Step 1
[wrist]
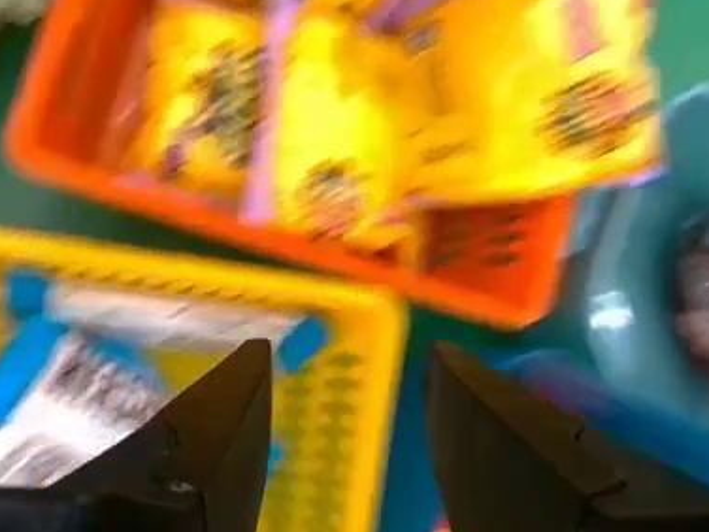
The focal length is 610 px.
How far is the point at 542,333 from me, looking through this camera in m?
roughly 0.214 metres
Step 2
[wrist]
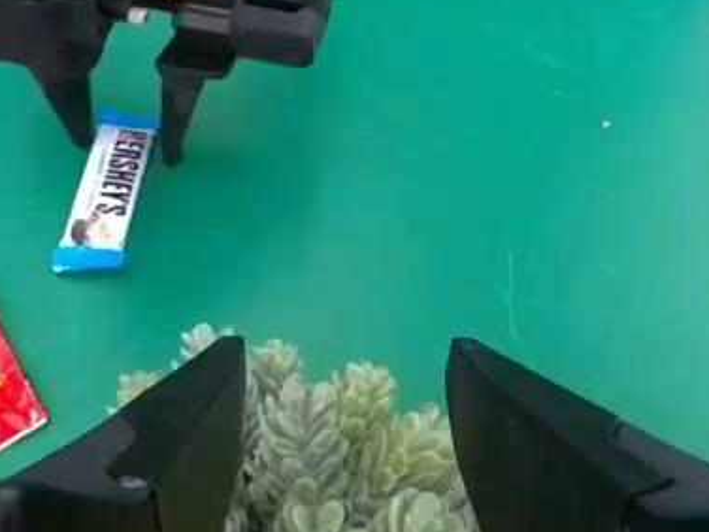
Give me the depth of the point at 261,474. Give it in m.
roughly 0.124 metres
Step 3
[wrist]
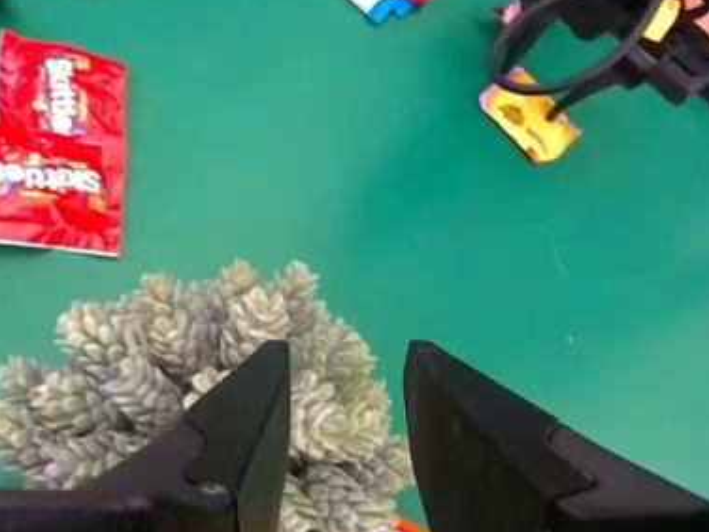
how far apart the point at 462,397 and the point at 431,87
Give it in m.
roughly 0.440 metres
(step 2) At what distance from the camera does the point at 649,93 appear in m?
roughly 0.357 metres
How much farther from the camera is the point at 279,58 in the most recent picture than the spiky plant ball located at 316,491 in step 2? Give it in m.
0.309 metres
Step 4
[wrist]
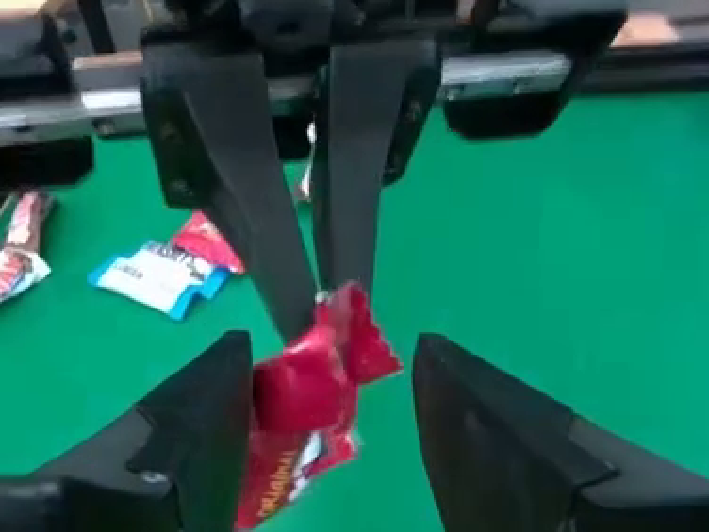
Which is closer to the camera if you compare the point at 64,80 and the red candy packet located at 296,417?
the red candy packet located at 296,417
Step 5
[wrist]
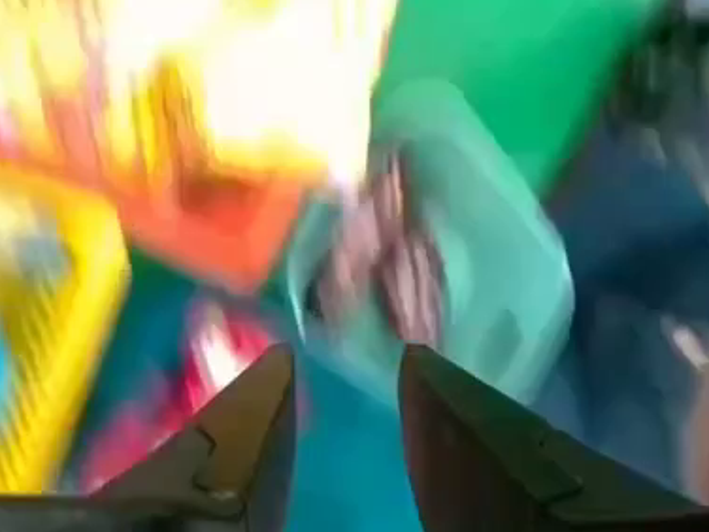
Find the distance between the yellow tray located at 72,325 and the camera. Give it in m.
roughly 0.173 metres
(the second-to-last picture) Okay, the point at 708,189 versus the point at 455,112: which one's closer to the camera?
the point at 455,112
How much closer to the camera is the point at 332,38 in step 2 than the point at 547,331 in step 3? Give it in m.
0.091 metres
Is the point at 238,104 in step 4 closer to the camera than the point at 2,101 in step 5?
yes
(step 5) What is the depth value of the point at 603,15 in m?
roughly 0.377 metres
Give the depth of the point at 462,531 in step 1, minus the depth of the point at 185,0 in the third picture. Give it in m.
-0.325 metres
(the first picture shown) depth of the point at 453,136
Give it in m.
roughly 0.202 metres
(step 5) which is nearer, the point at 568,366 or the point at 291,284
the point at 291,284
